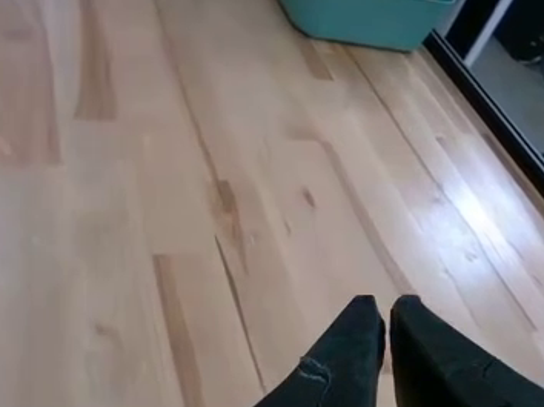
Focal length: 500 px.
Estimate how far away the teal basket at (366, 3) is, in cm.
58.3
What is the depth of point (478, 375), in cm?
7.0
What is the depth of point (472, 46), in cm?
191.6
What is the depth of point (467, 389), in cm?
6.7
